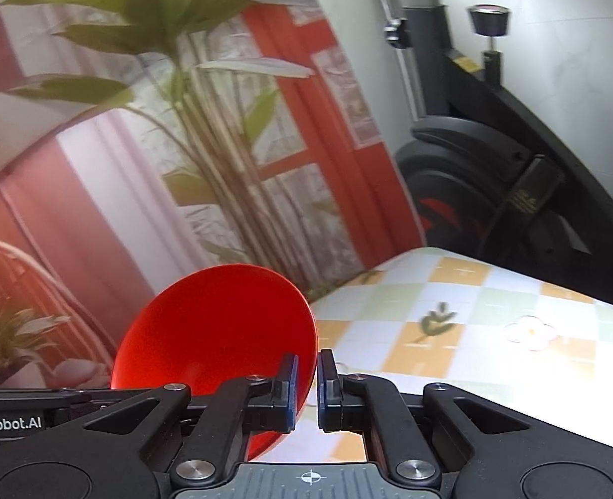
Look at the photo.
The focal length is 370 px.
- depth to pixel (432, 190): 64 cm
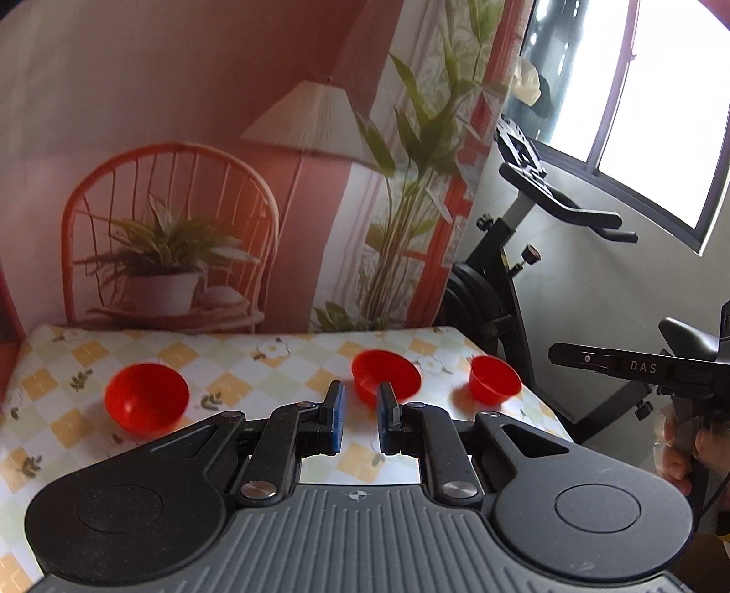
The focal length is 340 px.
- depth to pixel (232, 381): 50 cm
